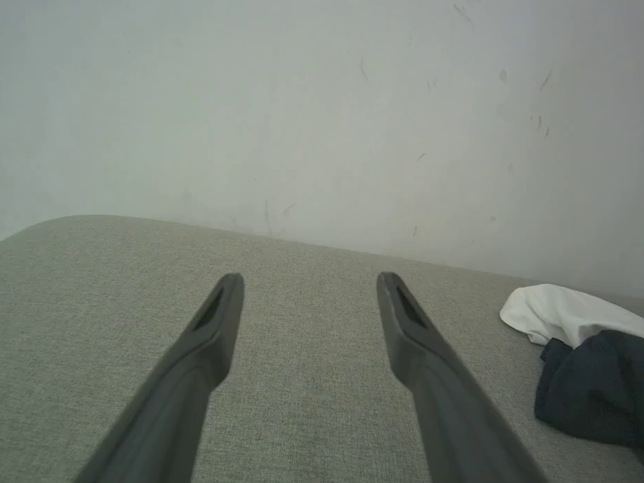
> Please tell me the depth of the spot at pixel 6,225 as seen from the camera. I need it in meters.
~0.614 meters
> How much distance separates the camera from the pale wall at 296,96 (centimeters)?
~50.0 centimeters
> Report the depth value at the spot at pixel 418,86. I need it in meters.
~0.488 meters
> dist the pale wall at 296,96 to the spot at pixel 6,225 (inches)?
~23.1 inches
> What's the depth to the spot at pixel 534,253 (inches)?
~23.9 inches
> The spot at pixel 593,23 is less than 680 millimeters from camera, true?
Yes
